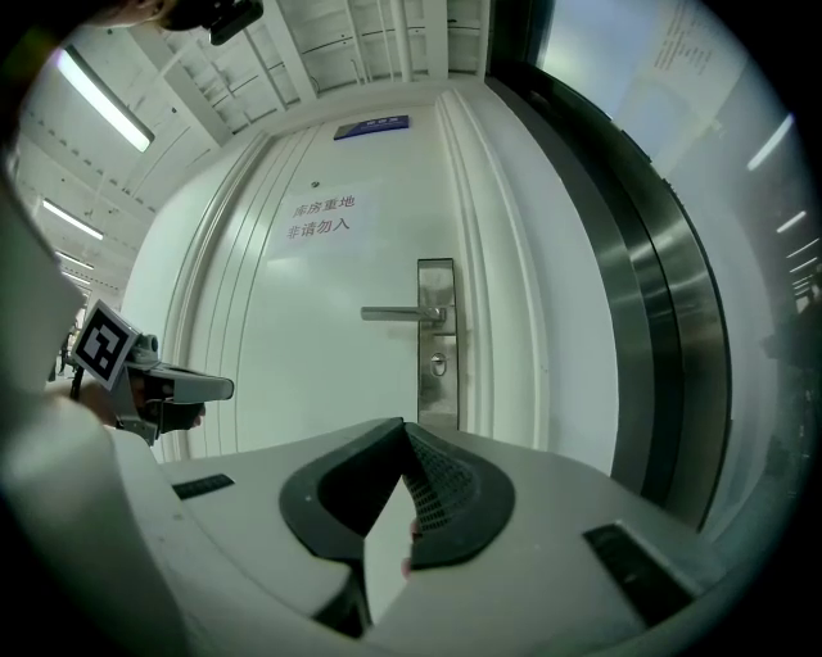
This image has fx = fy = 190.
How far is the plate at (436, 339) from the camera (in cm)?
33.6
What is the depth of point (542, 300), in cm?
30.2
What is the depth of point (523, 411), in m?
0.253
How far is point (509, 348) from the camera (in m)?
0.282
